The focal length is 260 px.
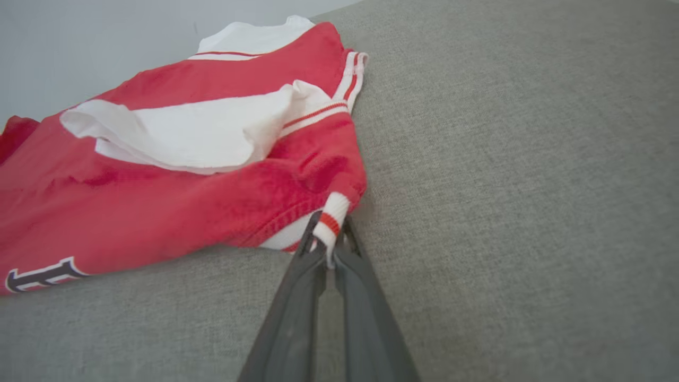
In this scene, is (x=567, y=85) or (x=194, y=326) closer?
(x=194, y=326)

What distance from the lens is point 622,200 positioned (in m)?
0.10

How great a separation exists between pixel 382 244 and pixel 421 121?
0.247 ft

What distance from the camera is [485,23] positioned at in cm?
18.6

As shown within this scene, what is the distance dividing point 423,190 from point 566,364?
0.08 metres

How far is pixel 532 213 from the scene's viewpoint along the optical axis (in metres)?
0.10

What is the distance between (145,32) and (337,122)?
524 mm

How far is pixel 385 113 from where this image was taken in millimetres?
153

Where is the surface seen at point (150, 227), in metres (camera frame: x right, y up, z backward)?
(-0.087, -0.008, -0.118)

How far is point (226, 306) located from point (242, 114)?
100 mm

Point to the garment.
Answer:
[159, 175]

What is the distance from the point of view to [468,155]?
0.407 ft

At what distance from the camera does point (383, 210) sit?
0.393 feet

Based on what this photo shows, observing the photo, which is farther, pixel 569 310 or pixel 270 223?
pixel 270 223

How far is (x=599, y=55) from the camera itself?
143mm

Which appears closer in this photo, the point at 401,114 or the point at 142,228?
the point at 142,228

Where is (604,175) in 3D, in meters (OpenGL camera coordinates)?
(0.111, 0.015, -0.105)

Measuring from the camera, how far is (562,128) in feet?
0.40
